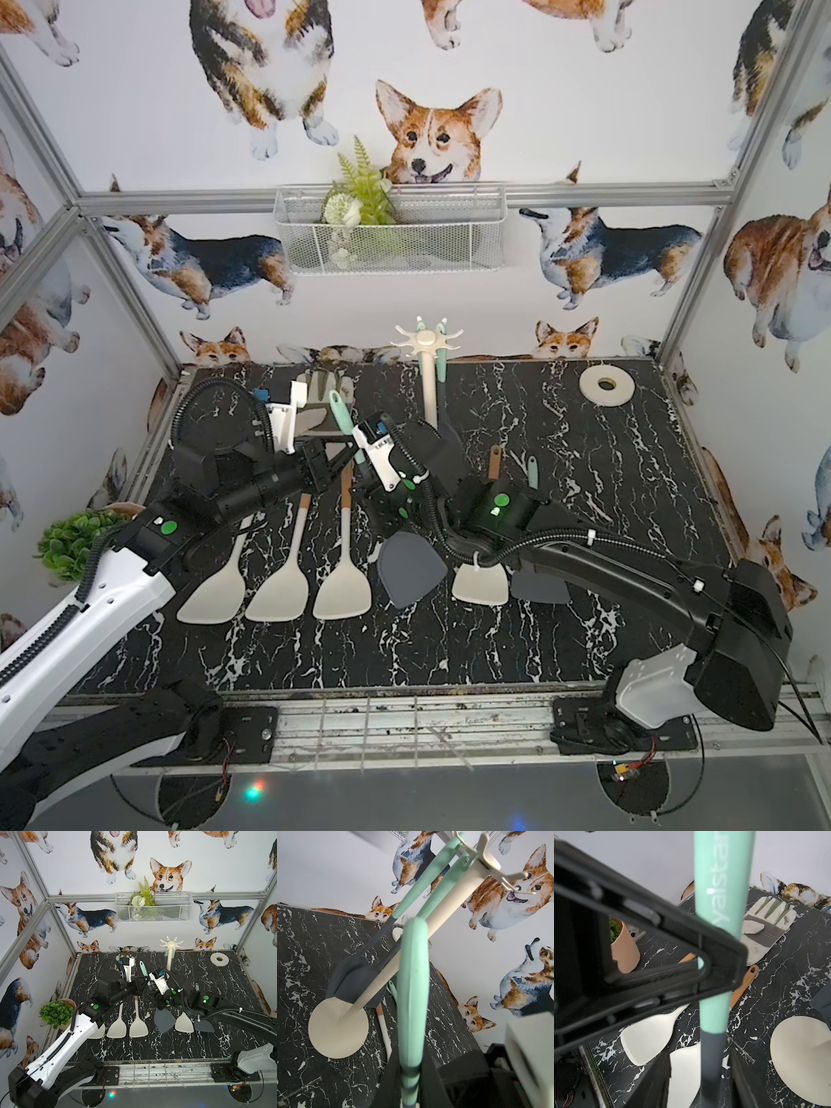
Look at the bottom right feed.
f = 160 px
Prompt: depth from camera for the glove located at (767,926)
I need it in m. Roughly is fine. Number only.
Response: 0.45

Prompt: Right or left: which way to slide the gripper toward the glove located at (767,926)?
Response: right

